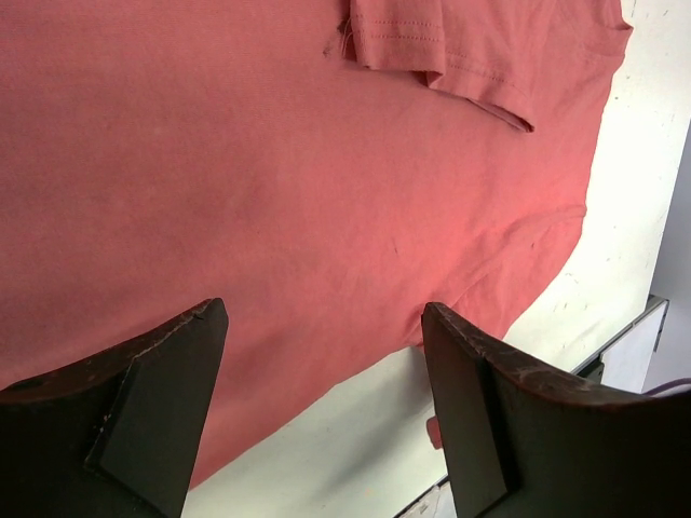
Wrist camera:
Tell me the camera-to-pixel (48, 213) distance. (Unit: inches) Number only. 6
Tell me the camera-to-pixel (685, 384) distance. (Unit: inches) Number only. 25
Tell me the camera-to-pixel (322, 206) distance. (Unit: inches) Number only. 8
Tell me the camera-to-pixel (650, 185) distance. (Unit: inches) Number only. 18
